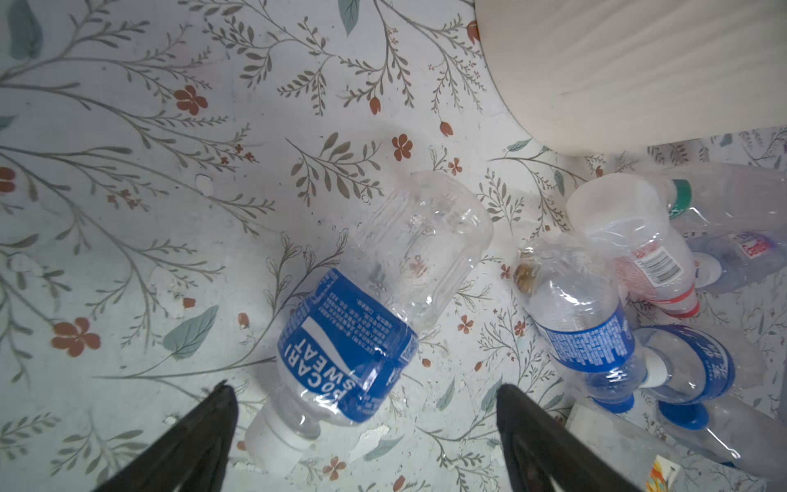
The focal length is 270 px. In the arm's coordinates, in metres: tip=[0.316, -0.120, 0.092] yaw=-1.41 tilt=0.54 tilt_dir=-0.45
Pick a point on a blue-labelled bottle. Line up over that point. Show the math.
Blue-labelled bottle: at (348, 340)
Going straight down, the gripper lands at: (347, 366)
Gap right in the picture: about 0.001 m
Gap up in the picture: about 0.010 m
Picture right, in the arm's axes = (cos(yaw), sin(yaw)) = (cos(-1.41), sin(-1.41)) = (0.160, -0.987)
Picture up, in the arm's axes = (-sin(yaw), cos(yaw)) = (0.987, 0.160)
Move = gap right * picture right + gap up * picture up = 0.001 * (0.160, -0.987) + 0.010 * (0.987, 0.160) = (0.010, 0.001) m
New position = tip + move = (0.316, -0.120) + (0.010, 0.001) = (0.326, -0.119) m
Distance to move = sqrt(0.010^2 + 0.001^2) = 0.010 m
Lined up already (within 0.02 m)? 0.010 < 0.02, so yes
